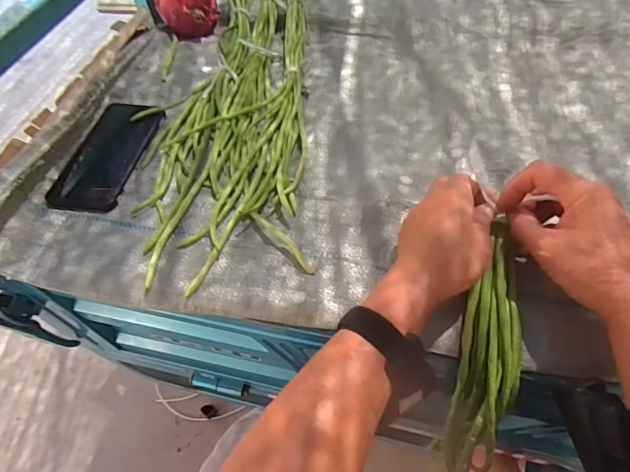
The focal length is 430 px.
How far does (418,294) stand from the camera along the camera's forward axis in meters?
0.317

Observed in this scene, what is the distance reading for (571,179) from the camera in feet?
1.094

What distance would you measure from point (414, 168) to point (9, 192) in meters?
0.432

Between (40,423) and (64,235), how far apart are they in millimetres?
1012

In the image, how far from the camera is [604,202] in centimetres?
32.3

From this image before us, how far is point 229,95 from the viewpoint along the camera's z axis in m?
0.568

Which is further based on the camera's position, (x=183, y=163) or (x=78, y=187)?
(x=78, y=187)

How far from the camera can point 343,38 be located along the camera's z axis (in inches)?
26.52

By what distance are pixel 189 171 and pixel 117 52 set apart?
0.250m

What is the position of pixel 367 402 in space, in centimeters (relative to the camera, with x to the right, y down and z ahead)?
(3.5, 11.1, 29.2)

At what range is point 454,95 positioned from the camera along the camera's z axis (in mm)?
553

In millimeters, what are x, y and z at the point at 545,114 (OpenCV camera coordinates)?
(294, -155, 529)

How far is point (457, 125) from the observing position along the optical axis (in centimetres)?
51.9

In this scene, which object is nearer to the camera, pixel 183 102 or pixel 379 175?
pixel 379 175

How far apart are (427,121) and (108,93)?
0.431 meters

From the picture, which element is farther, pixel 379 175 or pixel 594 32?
pixel 594 32

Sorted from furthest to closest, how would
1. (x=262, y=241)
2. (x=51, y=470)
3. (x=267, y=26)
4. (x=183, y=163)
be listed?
(x=51, y=470), (x=267, y=26), (x=183, y=163), (x=262, y=241)

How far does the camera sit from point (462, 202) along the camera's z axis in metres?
0.352

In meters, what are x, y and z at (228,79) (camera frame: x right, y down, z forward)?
(-0.120, -0.218, 0.585)

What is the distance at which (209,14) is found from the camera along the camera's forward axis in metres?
0.659

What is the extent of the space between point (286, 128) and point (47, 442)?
3.786 ft

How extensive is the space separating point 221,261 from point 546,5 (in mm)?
627

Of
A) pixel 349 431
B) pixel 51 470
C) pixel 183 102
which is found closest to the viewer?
pixel 349 431
